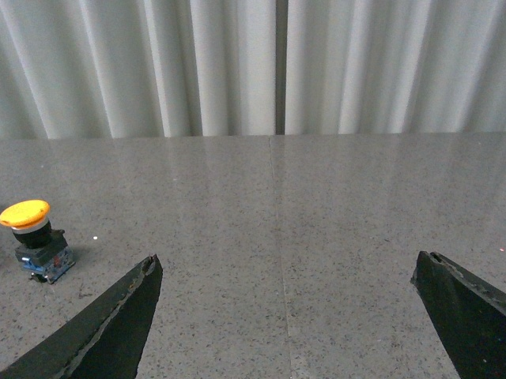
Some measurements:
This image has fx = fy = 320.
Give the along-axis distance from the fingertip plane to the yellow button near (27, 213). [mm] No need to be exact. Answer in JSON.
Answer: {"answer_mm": 156}
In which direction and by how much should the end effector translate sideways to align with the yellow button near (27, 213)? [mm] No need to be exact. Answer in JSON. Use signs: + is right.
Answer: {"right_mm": -210}
